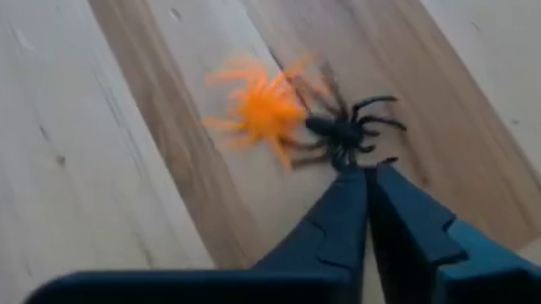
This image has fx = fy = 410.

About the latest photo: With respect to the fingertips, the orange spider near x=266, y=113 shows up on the left side of the frame.
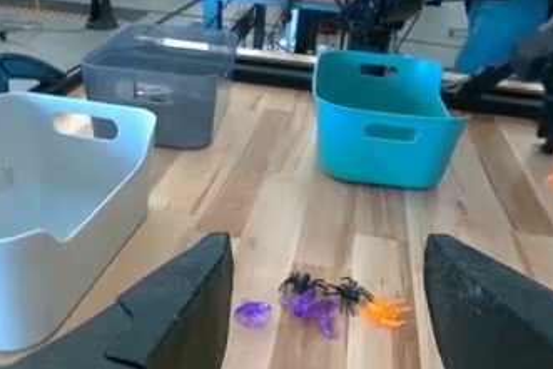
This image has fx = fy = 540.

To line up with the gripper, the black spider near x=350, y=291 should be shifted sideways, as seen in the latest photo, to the left.
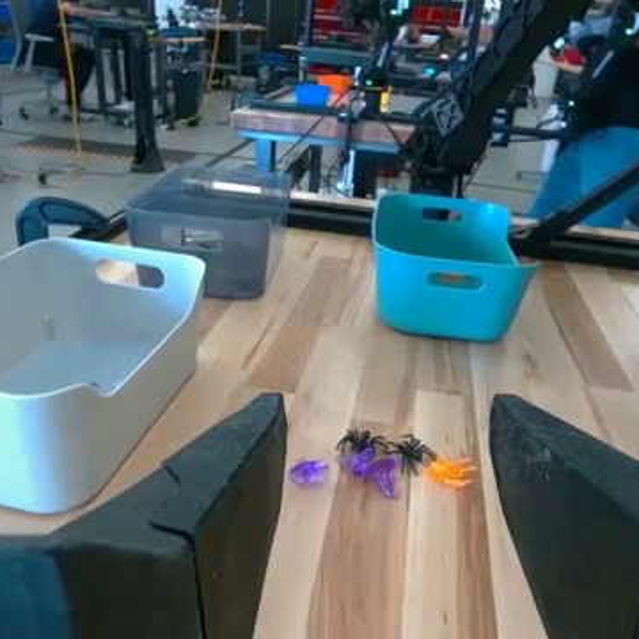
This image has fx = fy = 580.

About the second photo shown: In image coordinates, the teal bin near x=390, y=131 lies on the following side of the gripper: right.
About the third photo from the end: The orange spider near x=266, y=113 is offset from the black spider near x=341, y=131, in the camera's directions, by 0.020 m to the left, 0.004 m up and 0.004 m forward.
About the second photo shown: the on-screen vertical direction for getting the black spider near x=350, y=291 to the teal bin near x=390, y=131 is up
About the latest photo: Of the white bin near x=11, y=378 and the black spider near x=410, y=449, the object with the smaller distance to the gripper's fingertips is the black spider.
